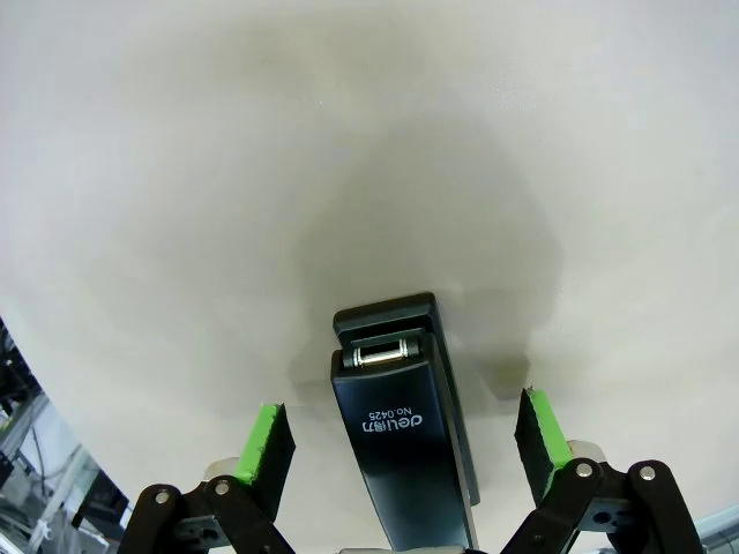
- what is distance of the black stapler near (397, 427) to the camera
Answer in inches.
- ~4.2 in.
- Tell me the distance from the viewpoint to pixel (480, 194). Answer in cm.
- ~11.3 cm.
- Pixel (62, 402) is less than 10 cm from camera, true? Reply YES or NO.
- NO.
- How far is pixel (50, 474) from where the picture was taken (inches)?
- ~52.2 in.
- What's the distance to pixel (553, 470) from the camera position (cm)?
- ~9.4 cm.
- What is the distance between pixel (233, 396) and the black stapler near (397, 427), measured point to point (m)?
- ~0.083 m.
